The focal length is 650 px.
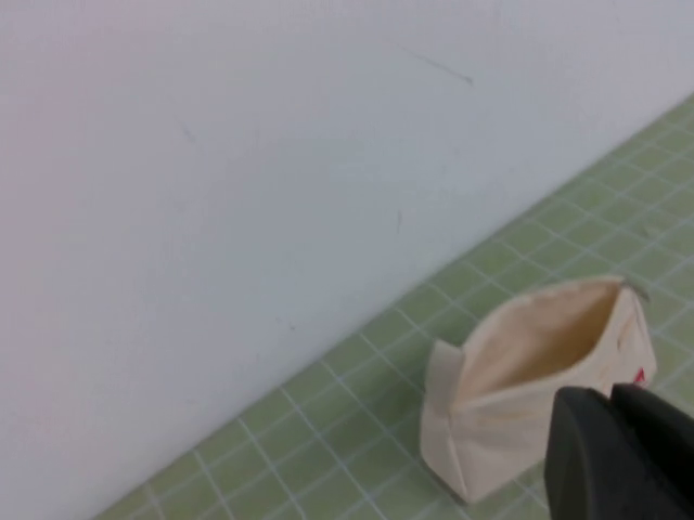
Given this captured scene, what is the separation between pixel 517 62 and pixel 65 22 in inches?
17.09

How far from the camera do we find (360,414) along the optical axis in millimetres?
614

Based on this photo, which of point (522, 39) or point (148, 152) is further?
point (522, 39)

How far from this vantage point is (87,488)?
60.0 cm

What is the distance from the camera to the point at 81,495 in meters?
0.600

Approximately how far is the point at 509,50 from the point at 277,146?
26.7 cm

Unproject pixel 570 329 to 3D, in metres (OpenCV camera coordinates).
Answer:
(0.190, 0.051, 0.549)

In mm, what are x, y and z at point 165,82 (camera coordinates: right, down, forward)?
(-127, -133, 471)

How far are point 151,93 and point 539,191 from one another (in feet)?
1.602

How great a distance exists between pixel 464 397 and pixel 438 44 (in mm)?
320

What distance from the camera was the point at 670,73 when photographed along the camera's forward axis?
2.729 ft

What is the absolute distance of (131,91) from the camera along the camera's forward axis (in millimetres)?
461

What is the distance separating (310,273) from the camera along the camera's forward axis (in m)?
0.636

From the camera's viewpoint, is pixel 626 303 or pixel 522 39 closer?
pixel 626 303

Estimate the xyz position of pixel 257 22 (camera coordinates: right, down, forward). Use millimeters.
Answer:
(-63, -184, 490)

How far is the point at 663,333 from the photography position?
1.978 ft

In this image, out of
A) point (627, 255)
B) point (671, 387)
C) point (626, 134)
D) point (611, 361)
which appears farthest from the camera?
point (626, 134)

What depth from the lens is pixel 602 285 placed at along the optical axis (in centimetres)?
50.9

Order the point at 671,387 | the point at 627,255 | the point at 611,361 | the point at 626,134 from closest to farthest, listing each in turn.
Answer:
the point at 611,361 < the point at 671,387 < the point at 627,255 < the point at 626,134

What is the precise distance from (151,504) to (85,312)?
0.196m

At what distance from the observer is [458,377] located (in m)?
0.468

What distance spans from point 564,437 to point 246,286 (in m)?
0.511

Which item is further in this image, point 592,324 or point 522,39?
point 522,39
